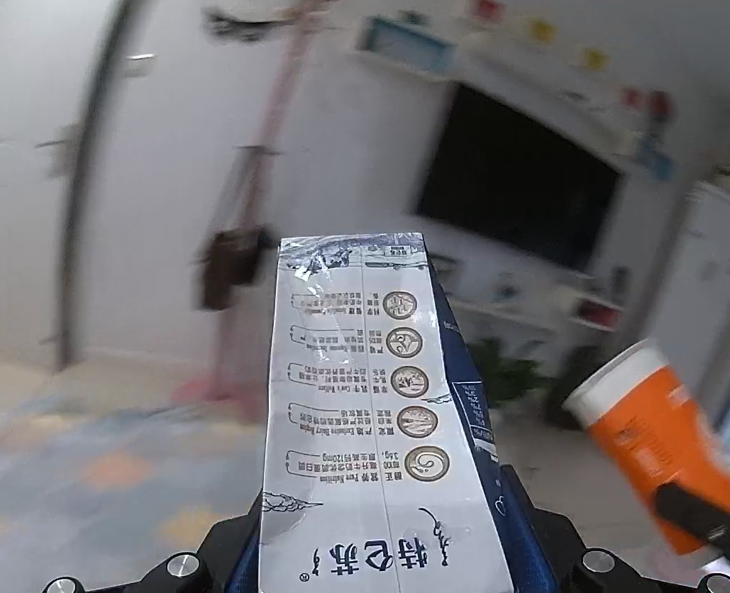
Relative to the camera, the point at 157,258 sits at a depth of 5.3 feet.
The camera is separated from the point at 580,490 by 5.5 feet.
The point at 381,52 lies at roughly 5.1 feet from the camera.
